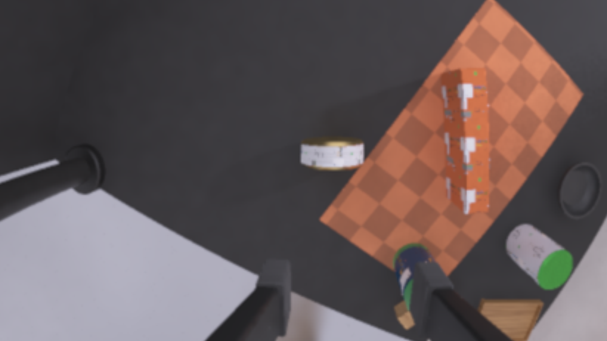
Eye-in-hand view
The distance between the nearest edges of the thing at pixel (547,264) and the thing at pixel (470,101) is 0.114 m.
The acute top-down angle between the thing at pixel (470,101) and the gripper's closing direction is 83°.
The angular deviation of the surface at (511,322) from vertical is 90°.
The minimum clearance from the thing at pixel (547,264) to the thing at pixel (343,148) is 0.291 m.
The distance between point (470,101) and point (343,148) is 0.174 m.
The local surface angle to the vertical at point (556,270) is 90°.
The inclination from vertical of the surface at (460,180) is 2°.
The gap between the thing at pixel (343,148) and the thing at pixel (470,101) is 0.128 m.
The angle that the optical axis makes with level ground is 78°.
